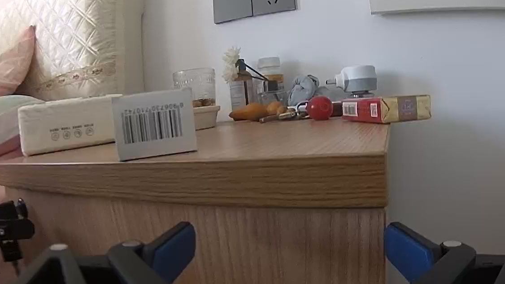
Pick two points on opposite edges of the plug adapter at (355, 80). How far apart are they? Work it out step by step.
Actual size ≈ 8.6 cm
Endpoints: (326, 83), (376, 79)
Size in the image = √((376 - 326)² + (83 - 79)²) = 50 px
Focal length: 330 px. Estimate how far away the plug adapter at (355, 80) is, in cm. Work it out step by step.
Distance from the camera = focal length · actual size / size in the image = 330 · 8.6 / 50 = 56.8 cm
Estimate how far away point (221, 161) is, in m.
0.164
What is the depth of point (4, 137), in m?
0.388
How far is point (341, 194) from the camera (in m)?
0.149
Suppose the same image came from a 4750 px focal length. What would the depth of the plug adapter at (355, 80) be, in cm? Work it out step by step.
Distance from the camera = focal length · actual size / size in the image = 4750 · 8.6 / 50 = 817.0 cm
